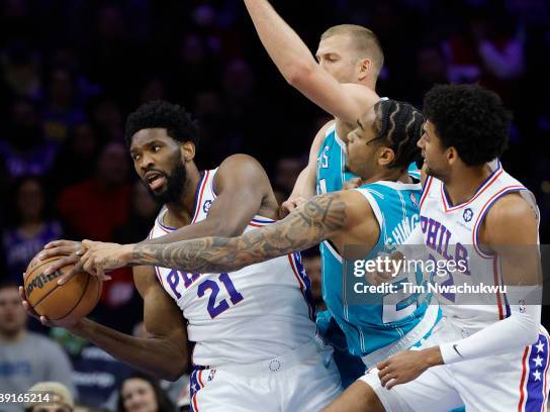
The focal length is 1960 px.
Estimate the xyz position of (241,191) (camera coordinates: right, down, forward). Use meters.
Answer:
(-0.16, -0.07, 9.25)

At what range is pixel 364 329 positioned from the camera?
29.8 ft

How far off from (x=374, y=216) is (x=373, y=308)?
0.59 m

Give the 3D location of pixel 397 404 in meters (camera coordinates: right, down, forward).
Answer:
(0.53, 0.87, 8.55)

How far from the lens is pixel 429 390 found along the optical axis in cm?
860

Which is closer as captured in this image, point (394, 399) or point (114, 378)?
point (394, 399)

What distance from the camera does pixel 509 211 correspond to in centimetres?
794

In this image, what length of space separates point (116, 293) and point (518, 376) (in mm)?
8109

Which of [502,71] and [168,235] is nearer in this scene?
[168,235]

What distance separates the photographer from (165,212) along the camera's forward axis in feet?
32.8

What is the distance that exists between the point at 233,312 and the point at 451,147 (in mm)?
1690

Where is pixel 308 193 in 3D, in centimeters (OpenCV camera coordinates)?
(18, -7, 1045)

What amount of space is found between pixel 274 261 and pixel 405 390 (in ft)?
4.30

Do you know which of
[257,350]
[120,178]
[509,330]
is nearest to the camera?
[509,330]

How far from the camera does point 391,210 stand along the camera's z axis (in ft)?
28.1

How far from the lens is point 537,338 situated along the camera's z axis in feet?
26.7

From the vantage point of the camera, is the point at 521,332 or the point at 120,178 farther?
the point at 120,178

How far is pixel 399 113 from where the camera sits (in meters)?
8.82

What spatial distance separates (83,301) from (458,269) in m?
1.72

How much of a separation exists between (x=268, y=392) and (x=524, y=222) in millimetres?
1947

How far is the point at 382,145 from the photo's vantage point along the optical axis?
879 cm

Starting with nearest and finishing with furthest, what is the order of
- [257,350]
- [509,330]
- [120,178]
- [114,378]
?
[509,330]
[257,350]
[114,378]
[120,178]

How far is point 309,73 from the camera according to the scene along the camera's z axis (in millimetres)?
9117
